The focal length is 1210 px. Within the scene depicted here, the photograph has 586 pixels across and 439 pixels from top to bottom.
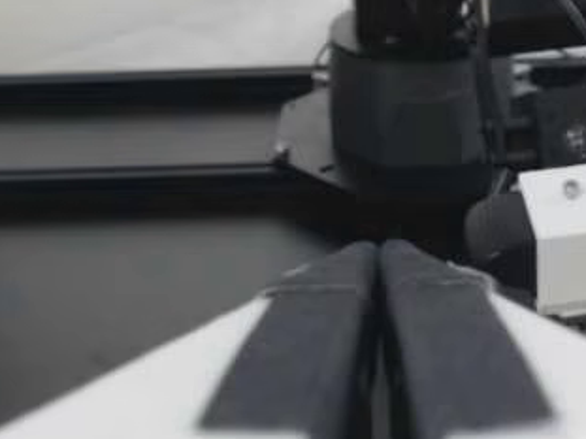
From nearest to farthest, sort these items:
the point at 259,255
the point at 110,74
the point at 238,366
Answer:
the point at 238,366
the point at 259,255
the point at 110,74

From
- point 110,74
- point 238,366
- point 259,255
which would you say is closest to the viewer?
point 238,366

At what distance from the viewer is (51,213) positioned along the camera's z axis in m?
0.752

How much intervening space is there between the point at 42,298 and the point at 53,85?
24.0cm

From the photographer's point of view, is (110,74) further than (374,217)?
Yes

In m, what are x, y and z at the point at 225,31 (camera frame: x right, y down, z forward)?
(-0.052, -0.145, 0.932)

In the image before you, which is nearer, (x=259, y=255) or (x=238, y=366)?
(x=238, y=366)

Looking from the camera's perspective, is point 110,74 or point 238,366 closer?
point 238,366

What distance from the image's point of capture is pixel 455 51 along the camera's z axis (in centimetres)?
67.4

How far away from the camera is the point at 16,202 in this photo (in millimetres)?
761

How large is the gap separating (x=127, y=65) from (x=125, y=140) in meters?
0.153

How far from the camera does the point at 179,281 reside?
676mm

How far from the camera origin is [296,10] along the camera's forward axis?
926 millimetres

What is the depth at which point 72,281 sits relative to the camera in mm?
683

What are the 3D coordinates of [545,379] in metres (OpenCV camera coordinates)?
(0.016, 0.010, 0.077)

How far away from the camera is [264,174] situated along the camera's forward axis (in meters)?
0.743

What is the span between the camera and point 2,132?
2.728 ft

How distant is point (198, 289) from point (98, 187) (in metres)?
0.125

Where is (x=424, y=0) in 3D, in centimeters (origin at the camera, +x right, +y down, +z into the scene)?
(7.2, -12.0, 65.3)

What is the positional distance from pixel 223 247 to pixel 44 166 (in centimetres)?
14.2

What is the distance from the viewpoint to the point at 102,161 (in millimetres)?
780

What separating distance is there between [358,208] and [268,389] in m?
0.641

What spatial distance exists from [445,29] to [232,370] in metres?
0.602
